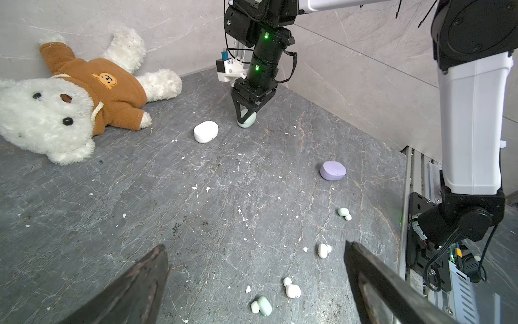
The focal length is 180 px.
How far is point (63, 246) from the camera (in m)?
0.247
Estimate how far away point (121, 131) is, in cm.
39.4
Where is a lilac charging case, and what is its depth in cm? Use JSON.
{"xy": [333, 171], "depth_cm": 41.9}
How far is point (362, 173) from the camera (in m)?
0.474
